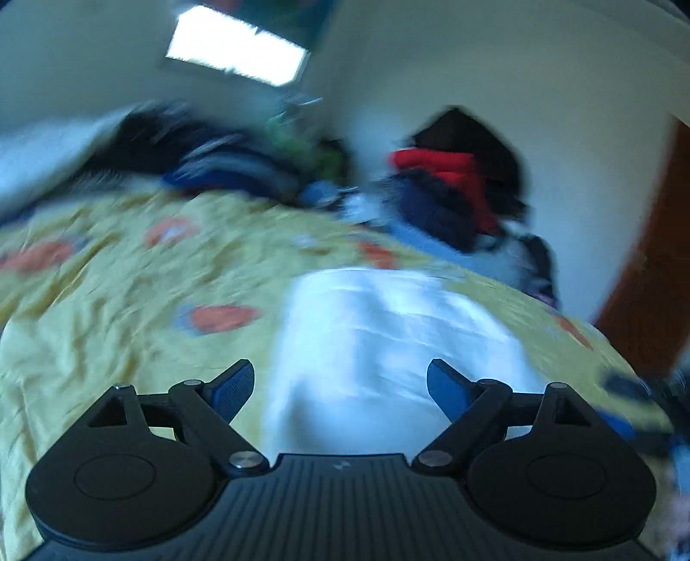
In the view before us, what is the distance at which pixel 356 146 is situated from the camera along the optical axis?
2.560 meters

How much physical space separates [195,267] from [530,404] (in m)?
0.385

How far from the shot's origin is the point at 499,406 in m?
0.079

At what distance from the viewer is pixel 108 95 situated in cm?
118.9

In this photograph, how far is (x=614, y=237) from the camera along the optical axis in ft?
5.172

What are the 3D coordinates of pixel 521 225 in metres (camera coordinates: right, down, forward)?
(1.149, -0.387, 1.800)

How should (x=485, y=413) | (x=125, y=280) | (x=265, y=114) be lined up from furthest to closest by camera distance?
(x=265, y=114), (x=125, y=280), (x=485, y=413)

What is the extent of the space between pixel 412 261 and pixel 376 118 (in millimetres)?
2179

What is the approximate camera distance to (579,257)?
1.756 metres

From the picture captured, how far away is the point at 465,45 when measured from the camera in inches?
72.53

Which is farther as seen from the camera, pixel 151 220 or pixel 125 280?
pixel 151 220

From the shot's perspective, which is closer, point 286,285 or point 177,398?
point 177,398

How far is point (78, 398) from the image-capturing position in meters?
0.168

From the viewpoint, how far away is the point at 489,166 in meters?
1.568

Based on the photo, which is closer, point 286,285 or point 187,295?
point 187,295

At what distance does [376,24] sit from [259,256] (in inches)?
115.50

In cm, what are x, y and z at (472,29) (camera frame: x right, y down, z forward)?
(103.6, -201.4, 176.3)

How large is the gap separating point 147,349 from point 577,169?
7.840ft

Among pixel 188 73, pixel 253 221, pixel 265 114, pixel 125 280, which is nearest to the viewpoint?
pixel 125 280

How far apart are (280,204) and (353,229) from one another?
0.584 feet

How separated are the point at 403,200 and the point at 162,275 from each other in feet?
4.665

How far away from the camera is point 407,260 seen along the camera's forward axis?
688 mm

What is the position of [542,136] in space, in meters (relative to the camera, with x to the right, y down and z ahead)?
(1.380, -1.026, 1.709)
